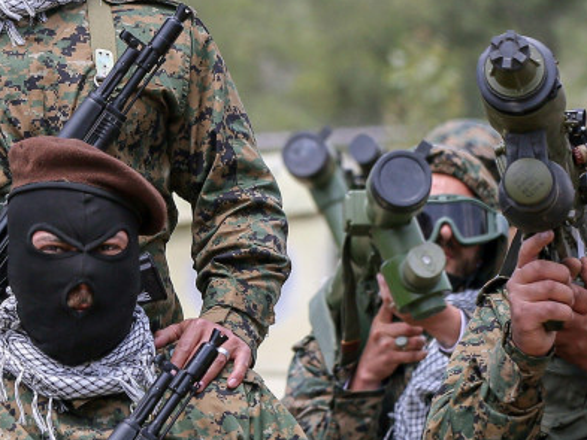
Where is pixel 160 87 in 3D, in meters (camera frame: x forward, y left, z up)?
(9.38, 0.35, 0.35)

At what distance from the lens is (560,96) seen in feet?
25.2

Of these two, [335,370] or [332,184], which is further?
[332,184]

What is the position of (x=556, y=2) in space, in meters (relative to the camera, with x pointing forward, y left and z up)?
(67.54, -4.93, 4.09)

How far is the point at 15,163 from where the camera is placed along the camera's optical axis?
8.37 metres

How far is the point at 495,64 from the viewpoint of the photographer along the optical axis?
7465 mm

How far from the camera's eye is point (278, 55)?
68606 mm

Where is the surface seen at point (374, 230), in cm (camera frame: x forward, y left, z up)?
(1129, -25, -3)

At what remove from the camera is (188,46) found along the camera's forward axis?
9580 mm

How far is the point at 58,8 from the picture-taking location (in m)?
9.50

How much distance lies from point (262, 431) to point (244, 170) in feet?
3.77

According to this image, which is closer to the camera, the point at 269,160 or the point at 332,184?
the point at 332,184

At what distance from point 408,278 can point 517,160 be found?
310 cm

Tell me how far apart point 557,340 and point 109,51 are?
57.6 inches

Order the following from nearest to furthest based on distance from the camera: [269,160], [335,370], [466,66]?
[335,370], [269,160], [466,66]

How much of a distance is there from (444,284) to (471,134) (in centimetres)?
308

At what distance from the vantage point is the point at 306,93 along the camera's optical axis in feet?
228

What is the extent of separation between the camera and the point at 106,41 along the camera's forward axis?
9412 millimetres

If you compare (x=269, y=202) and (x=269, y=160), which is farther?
(x=269, y=160)

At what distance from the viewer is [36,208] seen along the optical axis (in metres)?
8.18

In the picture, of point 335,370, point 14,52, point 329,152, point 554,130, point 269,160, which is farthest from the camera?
point 269,160

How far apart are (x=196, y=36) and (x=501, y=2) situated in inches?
2252

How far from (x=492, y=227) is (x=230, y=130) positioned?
283 cm
